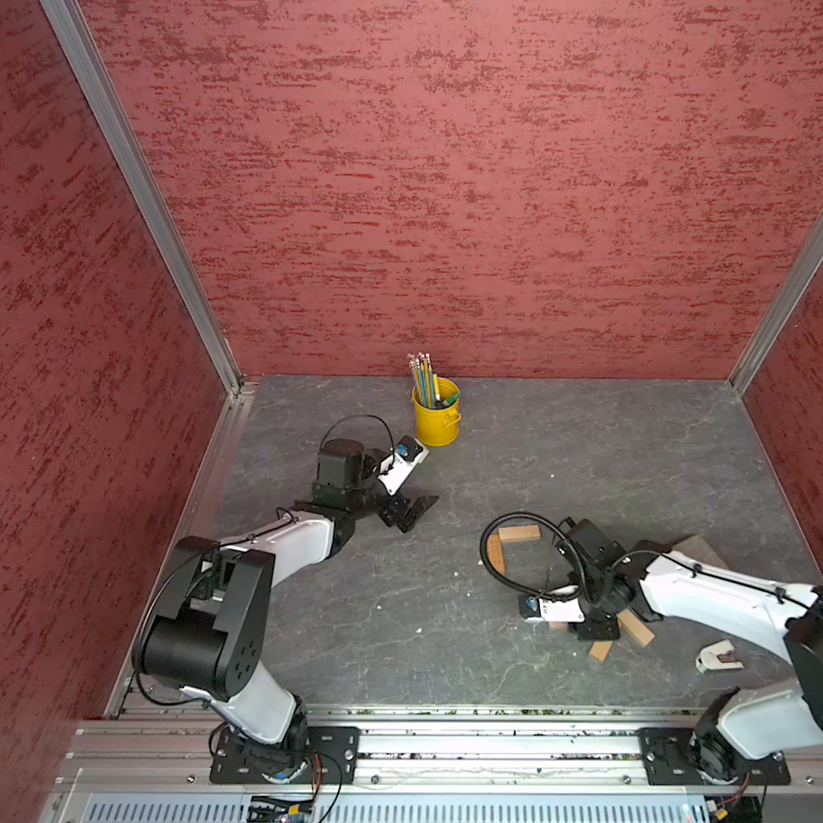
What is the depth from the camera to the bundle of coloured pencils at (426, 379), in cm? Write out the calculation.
Edge pixels: (420, 351), (431, 407)
True size ≈ 11.2 cm
Apparent size = √((431 − 420)² + (407 − 351)²) = 57 px
Focal length ≈ 530 px
Distance = focal length × true size / apparent size = 530 × 11.2 / 57 = 104.1 cm
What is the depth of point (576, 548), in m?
0.73
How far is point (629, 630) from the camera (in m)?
0.86
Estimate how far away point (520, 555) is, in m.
0.96
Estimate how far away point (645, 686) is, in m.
0.82
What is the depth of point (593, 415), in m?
1.18
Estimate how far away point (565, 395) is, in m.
1.21
